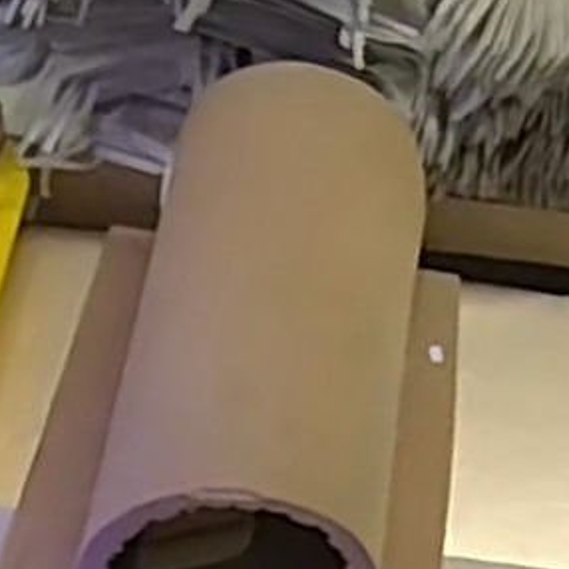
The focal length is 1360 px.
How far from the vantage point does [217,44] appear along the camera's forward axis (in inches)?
23.89

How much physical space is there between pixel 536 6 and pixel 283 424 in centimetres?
19.7

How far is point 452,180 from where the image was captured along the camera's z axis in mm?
592

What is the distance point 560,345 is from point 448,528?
10.8 centimetres

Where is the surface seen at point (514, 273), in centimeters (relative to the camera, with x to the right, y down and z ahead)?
(10.4, -0.5, 61.1)

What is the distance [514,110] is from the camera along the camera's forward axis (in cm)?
54.9

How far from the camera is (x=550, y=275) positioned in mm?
614

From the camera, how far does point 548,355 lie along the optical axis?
0.599 m

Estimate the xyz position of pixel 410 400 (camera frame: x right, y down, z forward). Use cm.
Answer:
(5.3, 4.9, 57.0)

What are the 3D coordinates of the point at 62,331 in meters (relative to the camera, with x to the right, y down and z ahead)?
(-0.095, 0.020, 0.595)

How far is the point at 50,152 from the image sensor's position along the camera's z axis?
60.5 cm

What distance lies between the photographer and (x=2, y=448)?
22.27 inches

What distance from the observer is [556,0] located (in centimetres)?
52.8

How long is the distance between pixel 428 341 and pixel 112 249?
0.146m

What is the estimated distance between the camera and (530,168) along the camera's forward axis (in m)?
0.590

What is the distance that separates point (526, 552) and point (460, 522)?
2.9cm
